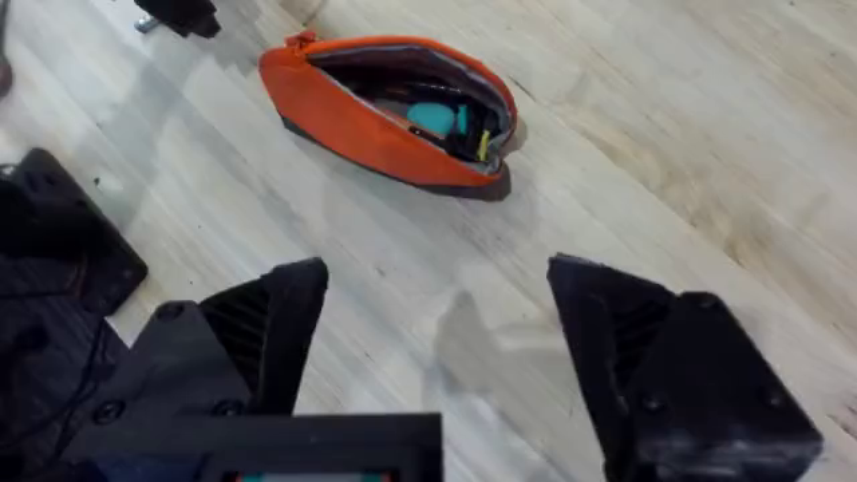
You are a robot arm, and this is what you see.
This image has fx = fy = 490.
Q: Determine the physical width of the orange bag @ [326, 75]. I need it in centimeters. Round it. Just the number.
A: 11
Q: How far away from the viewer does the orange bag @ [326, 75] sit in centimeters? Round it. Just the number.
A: 37
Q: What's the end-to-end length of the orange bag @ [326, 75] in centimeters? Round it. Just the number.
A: 21
